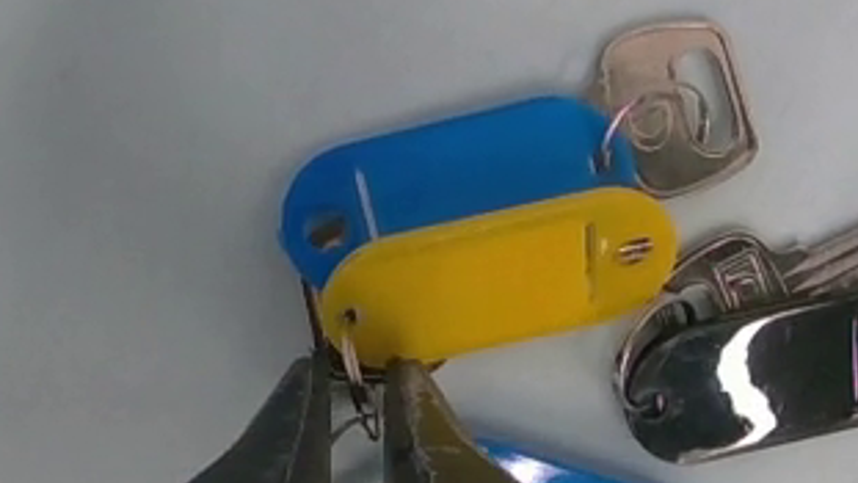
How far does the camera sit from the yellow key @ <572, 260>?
~15.0 centimeters.
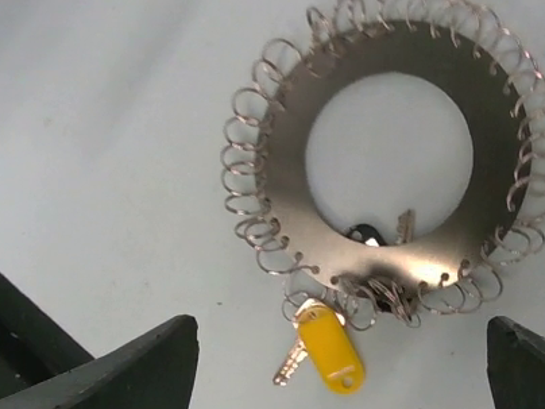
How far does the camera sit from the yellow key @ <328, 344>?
~26.9 centimeters.
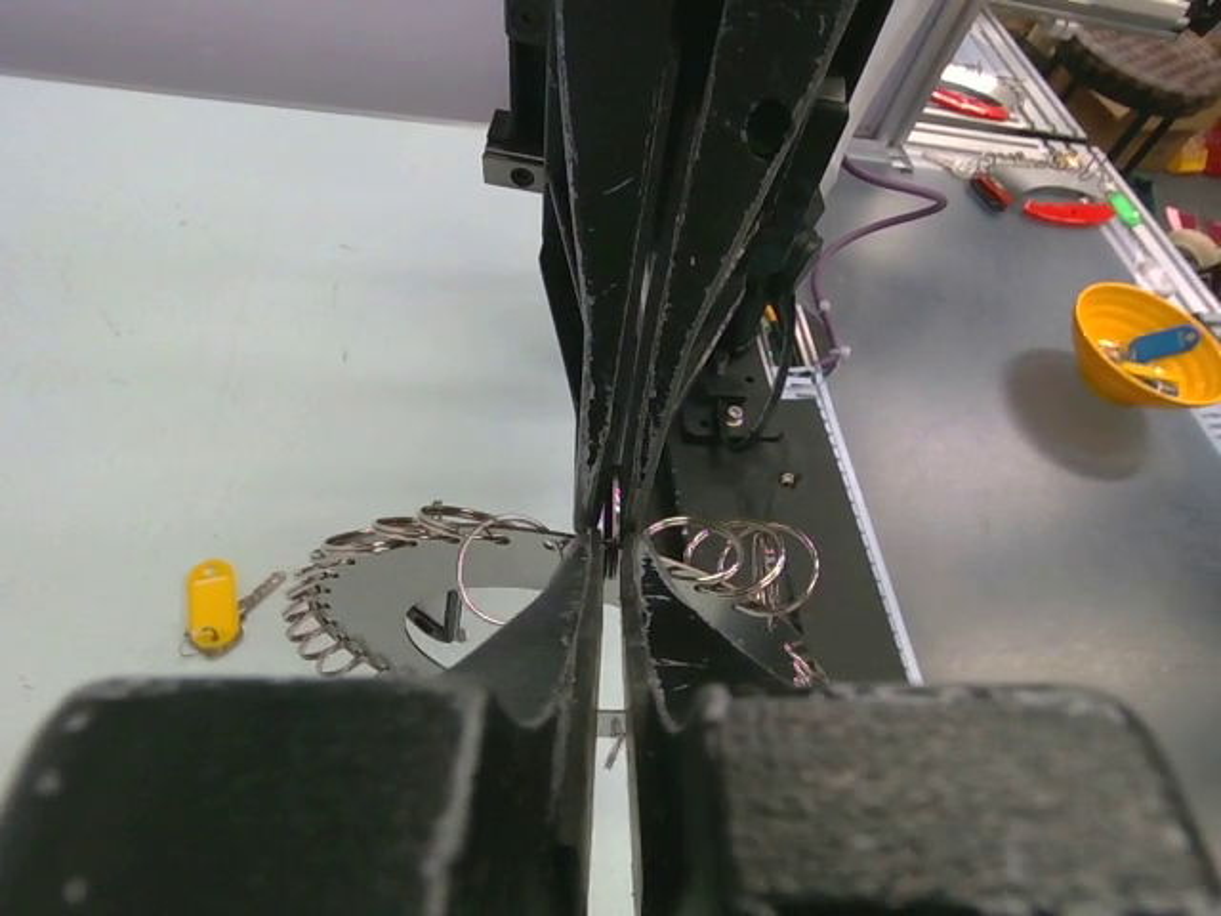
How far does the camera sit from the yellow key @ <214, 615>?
~36.8 centimeters.
